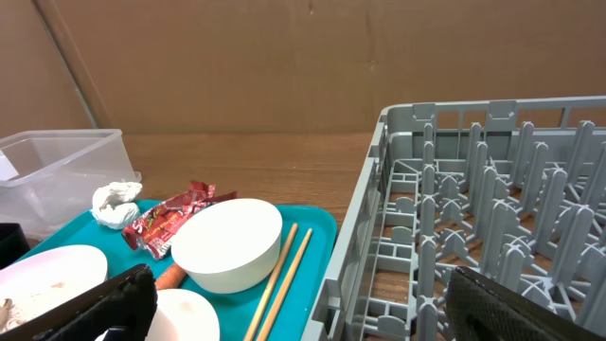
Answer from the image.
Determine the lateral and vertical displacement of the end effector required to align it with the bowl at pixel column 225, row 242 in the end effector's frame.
left by 3.2 in; down by 5.5 in
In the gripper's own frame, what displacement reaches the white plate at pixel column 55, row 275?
left by 11.9 in; down by 7.9 in; forward by 8.3 in
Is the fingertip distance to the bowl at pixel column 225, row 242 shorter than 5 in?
no
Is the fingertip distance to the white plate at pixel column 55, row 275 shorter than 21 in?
yes
